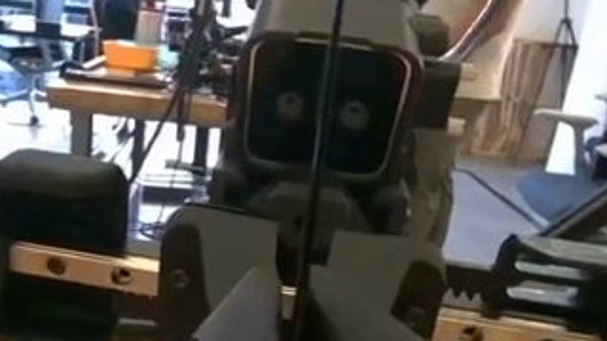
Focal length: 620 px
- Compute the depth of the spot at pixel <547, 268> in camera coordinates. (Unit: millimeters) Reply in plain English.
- In this image, the depth of the spot at pixel <547, 268> is roughly 187 mm.
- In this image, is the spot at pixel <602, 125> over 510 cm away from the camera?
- No
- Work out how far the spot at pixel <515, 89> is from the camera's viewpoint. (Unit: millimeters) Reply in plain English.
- In camera coordinates, the spot at pixel <515, 89> has a depth of 4596 mm.
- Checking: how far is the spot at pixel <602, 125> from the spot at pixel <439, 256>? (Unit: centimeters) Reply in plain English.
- The spot at pixel <602, 125> and the spot at pixel <439, 256> sit about 276.1 cm from each other.
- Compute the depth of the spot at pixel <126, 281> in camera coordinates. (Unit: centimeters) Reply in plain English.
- Seen from the camera, the spot at pixel <126, 281> lies at a depth of 18.1 cm.
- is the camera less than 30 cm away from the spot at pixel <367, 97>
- Yes
